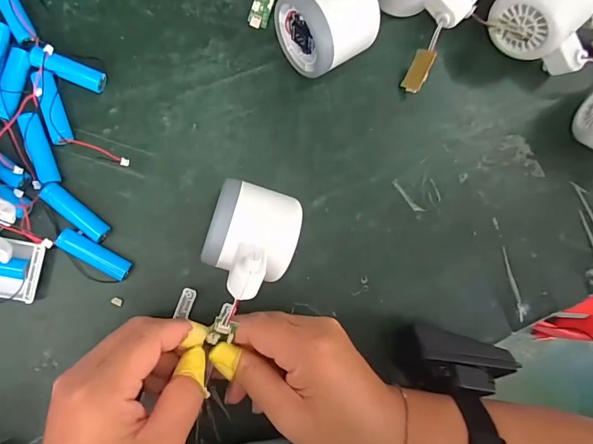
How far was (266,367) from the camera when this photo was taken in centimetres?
24.4

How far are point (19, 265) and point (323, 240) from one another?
0.694 feet

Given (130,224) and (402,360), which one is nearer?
(130,224)

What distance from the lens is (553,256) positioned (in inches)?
13.74

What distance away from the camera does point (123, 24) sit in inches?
11.34

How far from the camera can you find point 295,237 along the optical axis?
0.254 m

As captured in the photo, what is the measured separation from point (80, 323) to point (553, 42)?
0.402 metres

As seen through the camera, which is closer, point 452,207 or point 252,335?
point 252,335

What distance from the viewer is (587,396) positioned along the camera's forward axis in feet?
3.751

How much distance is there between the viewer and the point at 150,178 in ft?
0.929

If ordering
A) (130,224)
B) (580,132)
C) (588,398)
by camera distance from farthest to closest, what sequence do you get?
(588,398)
(580,132)
(130,224)

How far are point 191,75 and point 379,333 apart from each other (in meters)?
0.242

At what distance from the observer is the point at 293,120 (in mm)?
313

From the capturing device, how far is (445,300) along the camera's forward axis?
1.067 feet

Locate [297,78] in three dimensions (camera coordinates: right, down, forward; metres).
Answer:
(0.000, -0.113, 0.317)

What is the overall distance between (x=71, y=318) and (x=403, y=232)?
253mm

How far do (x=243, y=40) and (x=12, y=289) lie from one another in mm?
245

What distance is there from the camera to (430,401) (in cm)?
26.7

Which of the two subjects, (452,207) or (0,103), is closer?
(0,103)

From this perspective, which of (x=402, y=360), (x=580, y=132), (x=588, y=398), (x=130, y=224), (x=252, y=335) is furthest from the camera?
(x=588, y=398)

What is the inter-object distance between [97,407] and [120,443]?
0.022m

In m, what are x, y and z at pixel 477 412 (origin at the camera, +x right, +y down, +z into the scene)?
(0.114, 0.122, 0.272)

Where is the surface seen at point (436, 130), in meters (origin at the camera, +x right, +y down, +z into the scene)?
(0.111, -0.074, 0.339)
